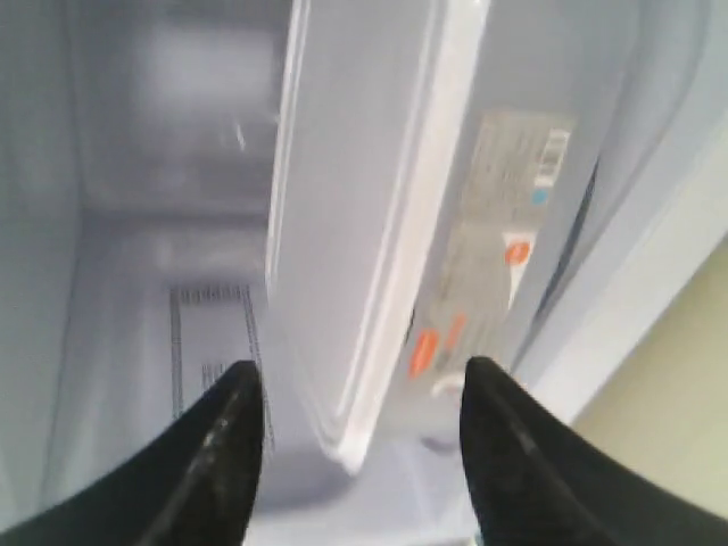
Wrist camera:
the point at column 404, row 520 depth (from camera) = 273 millimeters.
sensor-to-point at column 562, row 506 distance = 68 millimeters.
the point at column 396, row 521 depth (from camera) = 271 millimeters.
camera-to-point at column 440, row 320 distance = 170 millimeters.
